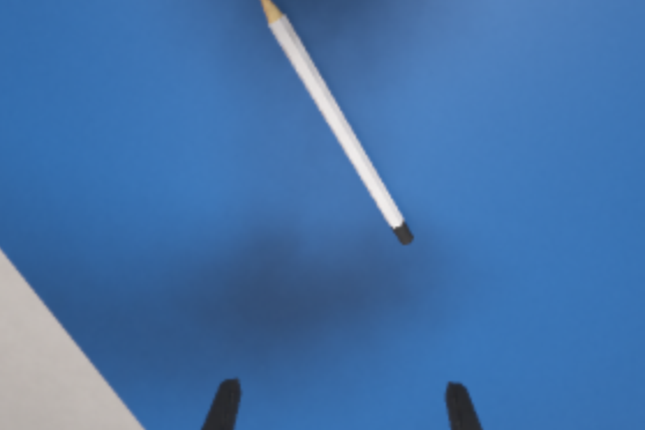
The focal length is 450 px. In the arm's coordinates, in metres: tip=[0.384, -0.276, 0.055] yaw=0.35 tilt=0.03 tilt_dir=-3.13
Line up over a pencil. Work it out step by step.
Pencil: at (334, 116)
Spot straight below the gripper: (352, 173)
Error right in the picture ≈ -0.008 m
Error up in the picture ≈ 0.028 m
Picture right, in the arm's axes = (cos(yaw), sin(yaw)) = (cos(0.35), sin(0.35)) = (0.939, 0.343)
Picture up, in the arm's axes = (-sin(yaw), cos(yaw)) = (-0.343, 0.939)
Move = error right × picture right + error up × picture up = -0.008 × (0.939, 0.343) + 0.028 × (-0.343, 0.939) = (-0.017, 0.024) m
New position = tip + move = (0.384, -0.276) + (-0.017, 0.024) = (0.367, -0.252) m
Length of the move = √((-0.017)² + 0.024²) = 0.029 m
Lined up before the move (within 0.02 m)? 0.029 ≥ 0.02, so no
